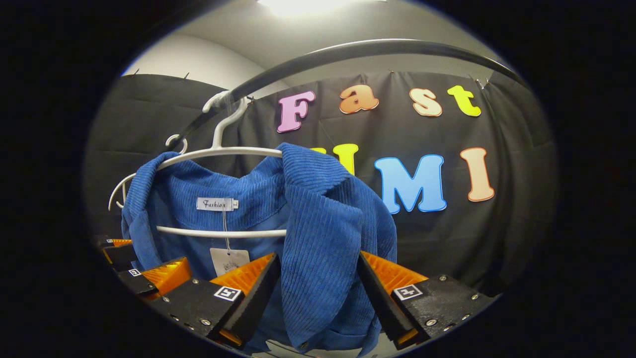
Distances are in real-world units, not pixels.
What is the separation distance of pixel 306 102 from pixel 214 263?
1004 mm

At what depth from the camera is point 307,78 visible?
220.3 centimetres

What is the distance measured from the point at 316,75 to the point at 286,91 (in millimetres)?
1767

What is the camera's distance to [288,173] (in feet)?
0.418

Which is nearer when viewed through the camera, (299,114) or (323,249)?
(323,249)

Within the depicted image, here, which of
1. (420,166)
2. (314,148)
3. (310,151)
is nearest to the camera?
(310,151)

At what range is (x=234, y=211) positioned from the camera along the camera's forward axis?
6.14 inches

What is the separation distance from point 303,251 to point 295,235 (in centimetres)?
1.6

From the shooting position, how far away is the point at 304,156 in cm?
13.7

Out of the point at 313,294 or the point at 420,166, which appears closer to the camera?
the point at 313,294

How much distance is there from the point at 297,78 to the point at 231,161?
2.298 m

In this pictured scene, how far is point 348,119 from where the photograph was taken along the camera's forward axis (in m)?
0.767

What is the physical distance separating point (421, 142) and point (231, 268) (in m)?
0.806

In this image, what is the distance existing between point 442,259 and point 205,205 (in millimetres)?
836

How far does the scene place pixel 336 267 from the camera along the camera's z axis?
107mm

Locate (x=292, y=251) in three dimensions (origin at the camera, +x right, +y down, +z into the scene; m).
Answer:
(-0.021, 0.062, 0.114)

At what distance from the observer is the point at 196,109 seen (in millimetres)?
723

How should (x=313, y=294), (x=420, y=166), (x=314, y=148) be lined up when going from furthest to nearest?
(x=314, y=148)
(x=420, y=166)
(x=313, y=294)

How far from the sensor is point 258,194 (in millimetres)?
170

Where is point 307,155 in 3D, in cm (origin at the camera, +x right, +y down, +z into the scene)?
(-1.1, -2.8, 14.0)

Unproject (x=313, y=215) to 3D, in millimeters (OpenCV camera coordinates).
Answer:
(-4, 28, 116)

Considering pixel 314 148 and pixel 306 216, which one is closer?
pixel 306 216

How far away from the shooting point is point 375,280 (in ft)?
0.280
